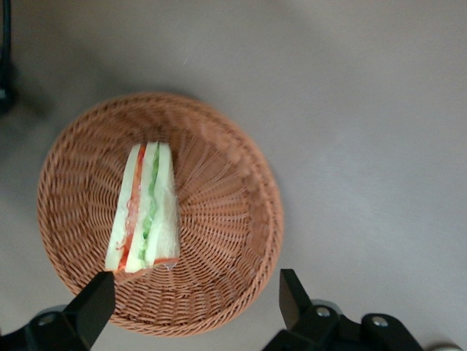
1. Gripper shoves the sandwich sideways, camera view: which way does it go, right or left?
left
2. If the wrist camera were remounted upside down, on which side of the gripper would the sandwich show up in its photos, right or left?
right
